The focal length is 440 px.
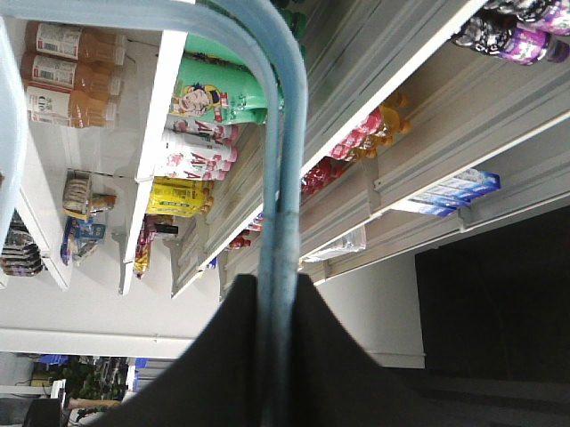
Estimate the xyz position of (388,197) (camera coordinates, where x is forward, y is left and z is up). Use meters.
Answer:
(1.094, -0.284, -0.007)

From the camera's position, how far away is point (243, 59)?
0.119 meters

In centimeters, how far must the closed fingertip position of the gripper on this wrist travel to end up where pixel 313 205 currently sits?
142.9

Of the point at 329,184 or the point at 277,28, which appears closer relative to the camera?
the point at 277,28

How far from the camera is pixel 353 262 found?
1769 millimetres

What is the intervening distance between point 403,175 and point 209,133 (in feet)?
1.582

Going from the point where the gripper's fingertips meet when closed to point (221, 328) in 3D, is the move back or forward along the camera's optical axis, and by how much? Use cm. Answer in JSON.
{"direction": "back", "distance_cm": 3.4}

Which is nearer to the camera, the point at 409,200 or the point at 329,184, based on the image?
the point at 409,200

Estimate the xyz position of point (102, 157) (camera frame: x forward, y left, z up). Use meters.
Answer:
(1.617, 0.628, 0.136)

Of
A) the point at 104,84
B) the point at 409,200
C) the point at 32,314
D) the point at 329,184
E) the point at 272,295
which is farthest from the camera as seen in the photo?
the point at 32,314

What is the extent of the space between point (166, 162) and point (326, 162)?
16.74 inches

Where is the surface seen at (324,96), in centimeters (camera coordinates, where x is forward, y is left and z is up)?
(81.6, -9.3, 18.1)

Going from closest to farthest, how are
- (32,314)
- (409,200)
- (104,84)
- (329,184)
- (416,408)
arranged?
(416,408) < (104,84) < (409,200) < (329,184) < (32,314)

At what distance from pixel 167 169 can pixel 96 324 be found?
174.8 cm

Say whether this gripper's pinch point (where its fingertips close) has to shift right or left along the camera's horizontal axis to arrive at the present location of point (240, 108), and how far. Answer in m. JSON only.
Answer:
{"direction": "left", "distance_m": 0.058}

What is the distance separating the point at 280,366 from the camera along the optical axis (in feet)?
0.325

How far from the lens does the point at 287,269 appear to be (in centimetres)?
10.6

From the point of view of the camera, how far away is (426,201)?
113.5 cm

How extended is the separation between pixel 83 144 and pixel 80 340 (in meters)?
1.398

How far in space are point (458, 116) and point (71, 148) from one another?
4.159 feet

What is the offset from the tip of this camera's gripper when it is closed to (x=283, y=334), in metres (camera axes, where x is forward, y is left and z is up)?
(-0.020, -0.002, -0.002)

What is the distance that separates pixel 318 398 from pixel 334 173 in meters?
1.182

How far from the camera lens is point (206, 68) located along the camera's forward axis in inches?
26.68

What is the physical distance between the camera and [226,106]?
72.0 cm

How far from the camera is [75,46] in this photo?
91.2 centimetres

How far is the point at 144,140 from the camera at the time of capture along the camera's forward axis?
2.461ft

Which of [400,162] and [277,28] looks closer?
[277,28]
